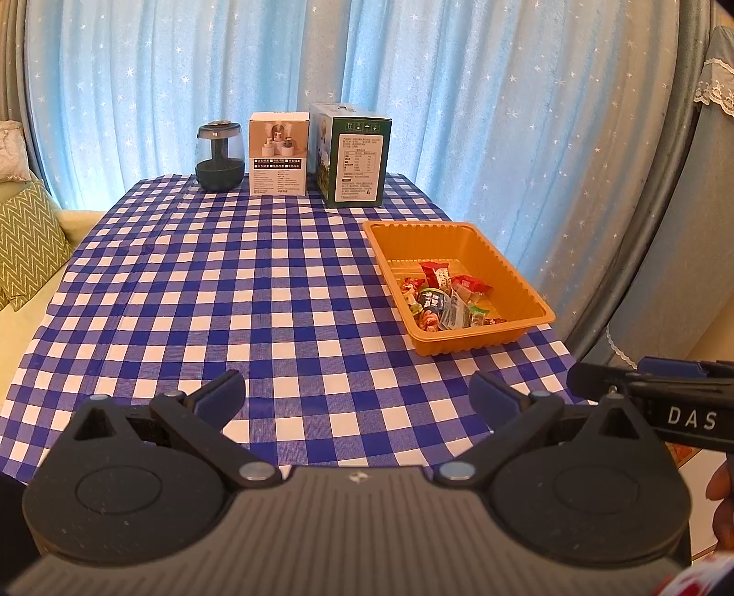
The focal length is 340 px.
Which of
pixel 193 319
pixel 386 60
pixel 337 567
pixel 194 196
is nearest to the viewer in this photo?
pixel 337 567

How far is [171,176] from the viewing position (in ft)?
2.744

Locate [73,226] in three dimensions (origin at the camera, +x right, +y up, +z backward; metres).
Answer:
(-1.128, 0.251, -0.998)

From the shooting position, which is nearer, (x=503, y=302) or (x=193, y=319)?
(x=193, y=319)

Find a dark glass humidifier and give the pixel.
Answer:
(219, 156)

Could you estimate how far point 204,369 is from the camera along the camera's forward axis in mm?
369

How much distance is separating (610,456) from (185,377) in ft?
1.313

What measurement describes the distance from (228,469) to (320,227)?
626mm

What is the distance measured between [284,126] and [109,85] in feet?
2.716

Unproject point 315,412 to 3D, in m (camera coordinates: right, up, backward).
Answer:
(-0.044, -0.129, -0.345)

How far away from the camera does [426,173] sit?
1056 mm

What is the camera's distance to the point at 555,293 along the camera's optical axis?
1.281 metres

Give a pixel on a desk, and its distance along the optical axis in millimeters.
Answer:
(193, 284), 486 millimeters

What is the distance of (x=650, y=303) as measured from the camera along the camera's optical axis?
908 mm

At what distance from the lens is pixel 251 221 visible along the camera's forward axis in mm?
652

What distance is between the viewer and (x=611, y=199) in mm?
978

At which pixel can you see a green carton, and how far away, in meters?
[356, 158], 0.681 meters

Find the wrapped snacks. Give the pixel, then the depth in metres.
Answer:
(443,298), 0.491 metres

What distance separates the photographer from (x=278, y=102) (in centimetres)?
95.2

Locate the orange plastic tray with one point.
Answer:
[528,303]

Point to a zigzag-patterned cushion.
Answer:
(28,243)

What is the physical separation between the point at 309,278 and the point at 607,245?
1148mm

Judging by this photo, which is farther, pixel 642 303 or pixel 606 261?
pixel 606 261
